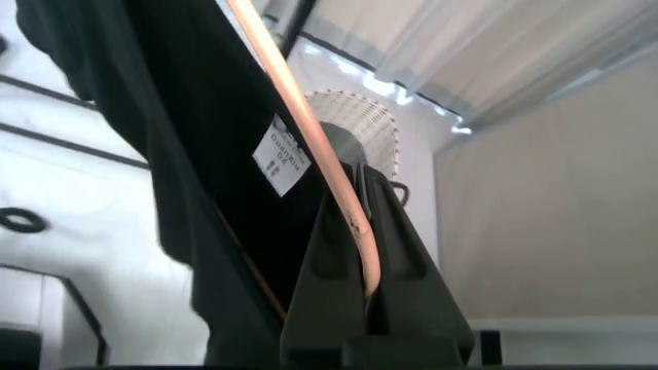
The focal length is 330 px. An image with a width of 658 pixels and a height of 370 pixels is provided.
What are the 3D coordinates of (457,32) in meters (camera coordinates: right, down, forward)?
(0.528, -0.608, 1.326)

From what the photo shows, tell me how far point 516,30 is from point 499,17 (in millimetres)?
149

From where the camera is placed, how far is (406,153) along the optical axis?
150.9 centimetres

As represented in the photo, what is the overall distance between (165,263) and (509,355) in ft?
3.770

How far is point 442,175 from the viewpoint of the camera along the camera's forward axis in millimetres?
1525

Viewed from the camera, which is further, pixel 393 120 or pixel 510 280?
pixel 510 280

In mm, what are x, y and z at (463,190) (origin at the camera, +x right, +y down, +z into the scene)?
(579, 29, 1396)

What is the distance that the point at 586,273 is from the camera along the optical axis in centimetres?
94.0

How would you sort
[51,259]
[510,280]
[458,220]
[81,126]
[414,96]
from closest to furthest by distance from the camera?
[51,259] < [81,126] < [510,280] < [458,220] < [414,96]

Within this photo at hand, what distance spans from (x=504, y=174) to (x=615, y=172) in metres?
0.346

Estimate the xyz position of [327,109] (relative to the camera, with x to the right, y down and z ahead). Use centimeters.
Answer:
(0.5, -20.5, 91.8)

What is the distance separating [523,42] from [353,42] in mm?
705

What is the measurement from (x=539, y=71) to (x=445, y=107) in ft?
1.416

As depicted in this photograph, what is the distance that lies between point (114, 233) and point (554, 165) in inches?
54.79

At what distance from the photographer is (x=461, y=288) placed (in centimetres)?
125.1

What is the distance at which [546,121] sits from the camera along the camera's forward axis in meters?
1.191

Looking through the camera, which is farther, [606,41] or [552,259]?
[606,41]

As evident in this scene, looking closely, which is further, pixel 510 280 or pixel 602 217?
pixel 510 280

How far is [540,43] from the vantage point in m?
1.349

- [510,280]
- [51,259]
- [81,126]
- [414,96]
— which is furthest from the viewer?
[414,96]

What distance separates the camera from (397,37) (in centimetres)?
141.5

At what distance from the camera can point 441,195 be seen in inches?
58.29

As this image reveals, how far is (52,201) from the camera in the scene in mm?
878
